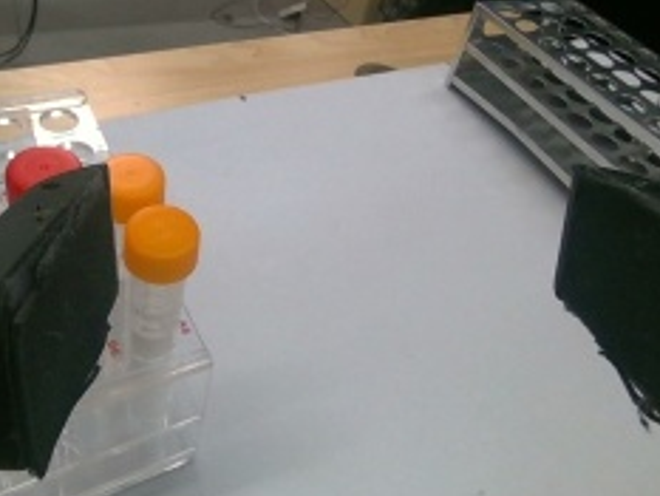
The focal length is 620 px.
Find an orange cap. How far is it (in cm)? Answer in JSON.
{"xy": [160, 228], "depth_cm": 16.9}
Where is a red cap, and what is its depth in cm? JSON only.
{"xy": [29, 162], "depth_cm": 16.8}
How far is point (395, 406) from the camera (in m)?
0.278
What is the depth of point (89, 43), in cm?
169.2
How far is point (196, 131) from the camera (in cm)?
39.8
